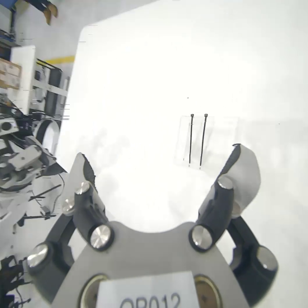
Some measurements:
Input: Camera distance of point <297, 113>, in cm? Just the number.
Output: 18.0
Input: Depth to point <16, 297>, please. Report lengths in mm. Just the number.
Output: 3231
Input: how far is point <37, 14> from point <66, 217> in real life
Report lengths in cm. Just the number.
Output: 440.2
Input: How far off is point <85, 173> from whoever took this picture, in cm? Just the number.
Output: 9.9
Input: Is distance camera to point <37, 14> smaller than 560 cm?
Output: yes
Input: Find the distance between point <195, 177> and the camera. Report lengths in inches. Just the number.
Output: 10.4
